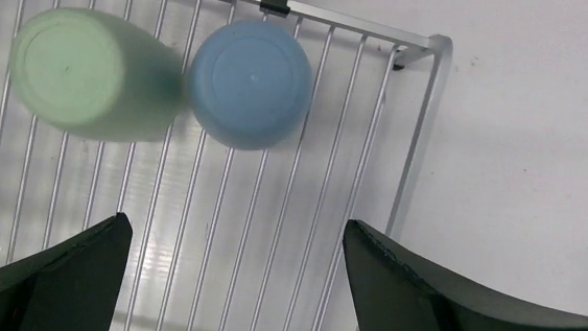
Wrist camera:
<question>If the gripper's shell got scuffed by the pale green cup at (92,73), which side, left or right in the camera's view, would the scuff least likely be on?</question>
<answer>right</answer>
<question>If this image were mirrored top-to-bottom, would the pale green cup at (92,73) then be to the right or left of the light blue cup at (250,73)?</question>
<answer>left</answer>
